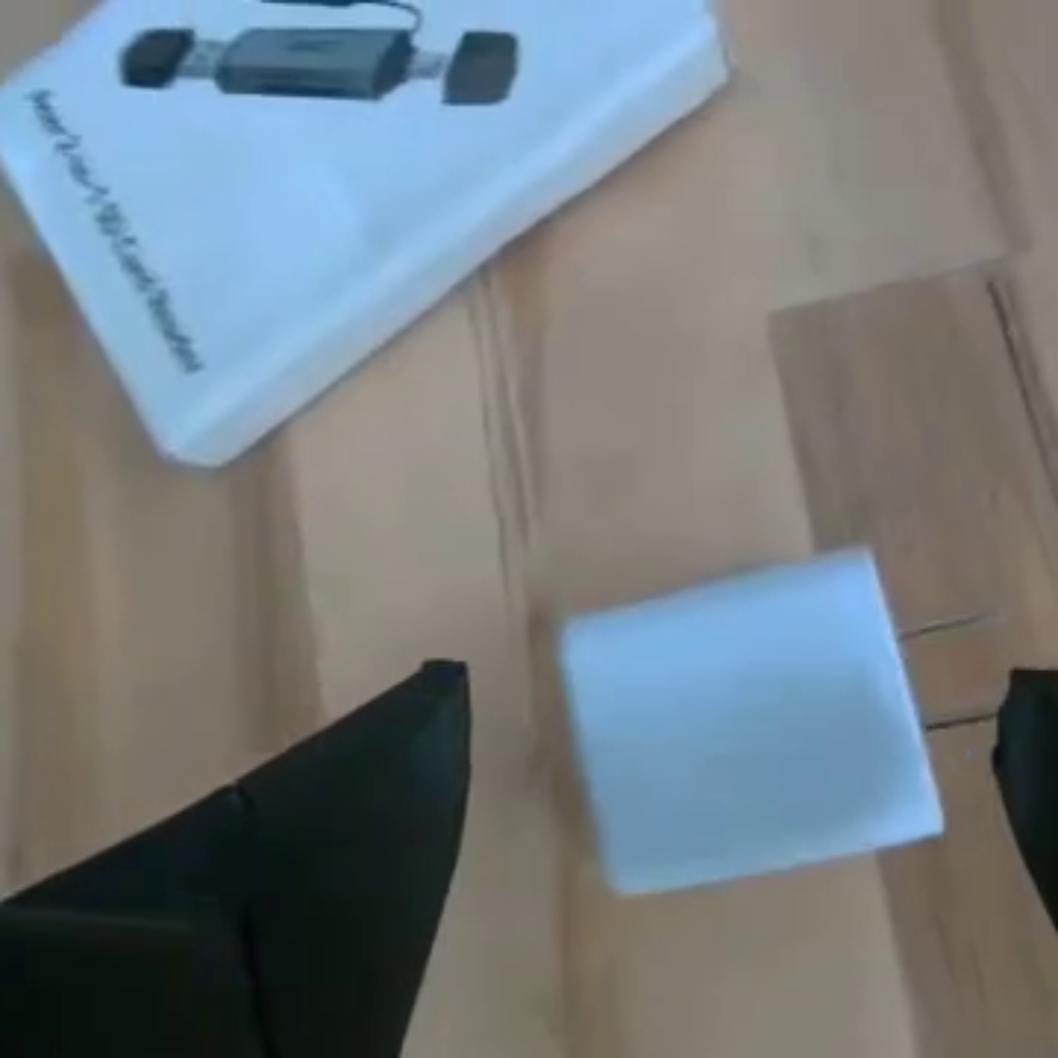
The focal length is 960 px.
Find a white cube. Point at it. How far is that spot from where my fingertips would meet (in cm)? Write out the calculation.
Where the fingertips would meet: at (747, 696), depth ≈ 10.9 cm
White cube: at (742, 762), depth ≈ 12.3 cm
Ahead = object depth - fingertip depth = 12.3 - 10.9 = 1.4 cm
Right of the fingertips ≈ 0.1 cm
Down from the fingertips ≈ 1.1 cm
Distance = sqrt(ahead^2 + right^2 + down^2) = sqrt(1.4^2 + 0.1^2 + 1.1^2) = 1.8 cm
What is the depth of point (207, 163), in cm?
16.5
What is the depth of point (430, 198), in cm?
15.4
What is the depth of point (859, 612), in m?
0.123
